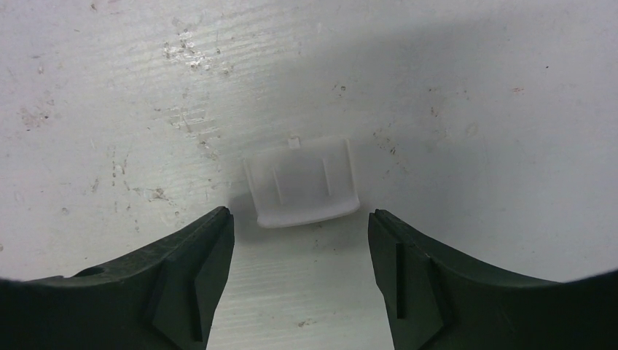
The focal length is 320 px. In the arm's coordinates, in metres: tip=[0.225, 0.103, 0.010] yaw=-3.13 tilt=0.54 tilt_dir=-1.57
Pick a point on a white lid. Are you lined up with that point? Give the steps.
White lid: pixel (299, 174)
Spot straight below the gripper: (300, 208)
Error right in the image ≈ -0.001 m
Error up in the image ≈ 0.017 m
Image right, in the arm's axes = (cos(yaw), sin(yaw)) = (cos(-3.13), sin(-3.13)) = (-1.000, -0.012)
Image up, in the arm's axes = (-sin(yaw), cos(yaw)) = (0.012, -1.000)
Move = error right * image right + error up * image up = -0.001 * (-1.000, -0.012) + 0.017 * (0.012, -1.000) = (0.001, -0.017) m
Target = tip + move = (0.225, 0.103) + (0.001, -0.017) = (0.226, 0.086) m
Length of the move = sqrt(0.001^2 + (-0.017)^2) = 0.017 m
Lined up (within 0.02 m)? 0.017 < 0.02, so yes
